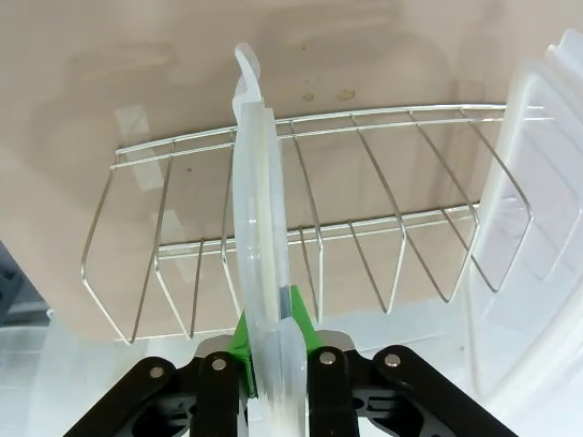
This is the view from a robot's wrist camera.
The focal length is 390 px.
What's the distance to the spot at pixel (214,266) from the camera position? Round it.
0.30 m

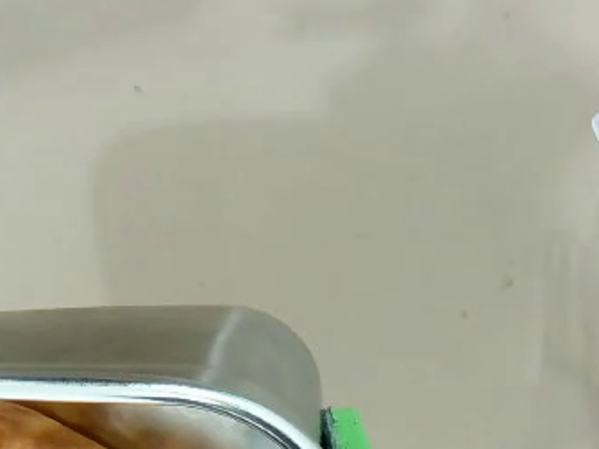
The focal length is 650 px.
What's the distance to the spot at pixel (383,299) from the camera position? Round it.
0.30 m

